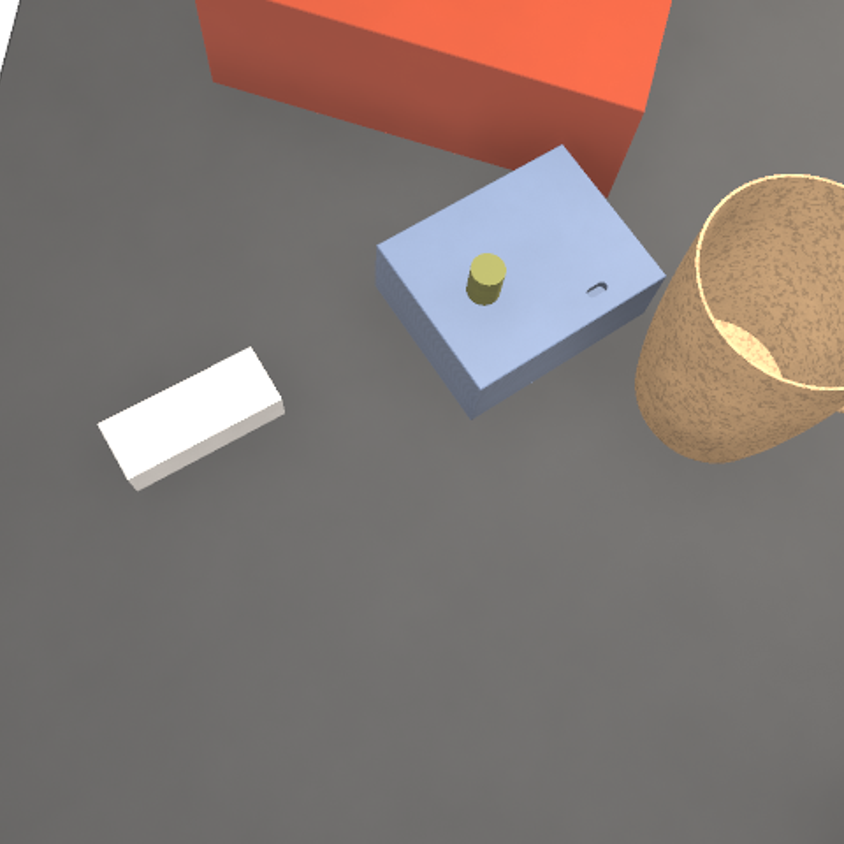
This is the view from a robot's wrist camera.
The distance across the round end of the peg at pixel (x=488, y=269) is 16 millimeters.
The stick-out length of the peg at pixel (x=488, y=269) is 20 millimeters.
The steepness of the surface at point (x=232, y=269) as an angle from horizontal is 0°.
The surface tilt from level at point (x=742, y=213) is 89°.
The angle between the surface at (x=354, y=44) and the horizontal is 90°.
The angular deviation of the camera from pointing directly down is 19°.
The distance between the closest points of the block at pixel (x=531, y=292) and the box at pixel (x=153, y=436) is 70 millimeters.
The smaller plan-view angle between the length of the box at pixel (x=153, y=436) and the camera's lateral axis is 31°.
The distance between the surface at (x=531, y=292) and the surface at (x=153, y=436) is 179 millimeters.
